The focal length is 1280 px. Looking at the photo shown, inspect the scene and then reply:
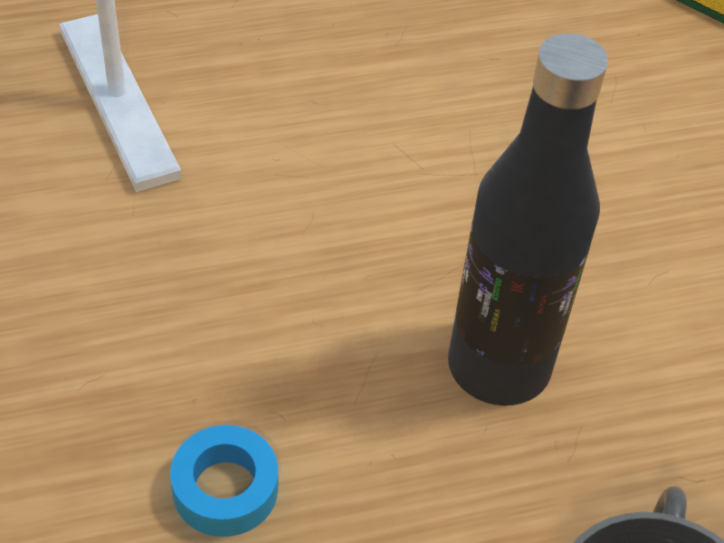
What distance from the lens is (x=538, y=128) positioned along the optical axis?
0.57 meters

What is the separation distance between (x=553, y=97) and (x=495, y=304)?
0.13 meters

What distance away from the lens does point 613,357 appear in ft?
2.42

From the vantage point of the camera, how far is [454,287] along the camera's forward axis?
76.5cm

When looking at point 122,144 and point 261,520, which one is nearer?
point 261,520

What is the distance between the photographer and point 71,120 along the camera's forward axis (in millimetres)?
835

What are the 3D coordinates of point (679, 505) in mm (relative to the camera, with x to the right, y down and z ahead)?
(143, 106, 578)

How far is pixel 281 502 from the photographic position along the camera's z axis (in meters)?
0.67

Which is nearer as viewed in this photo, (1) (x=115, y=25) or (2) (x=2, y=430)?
(2) (x=2, y=430)

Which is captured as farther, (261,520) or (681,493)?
(261,520)

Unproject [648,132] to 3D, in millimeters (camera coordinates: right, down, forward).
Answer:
(191, -93, 857)

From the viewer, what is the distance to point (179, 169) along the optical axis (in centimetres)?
79.9

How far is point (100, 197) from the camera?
0.80 metres

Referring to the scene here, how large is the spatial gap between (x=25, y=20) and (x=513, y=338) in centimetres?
44.1

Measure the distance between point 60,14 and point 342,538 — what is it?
44.6cm

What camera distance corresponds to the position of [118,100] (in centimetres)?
83.2

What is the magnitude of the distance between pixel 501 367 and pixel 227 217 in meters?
0.21
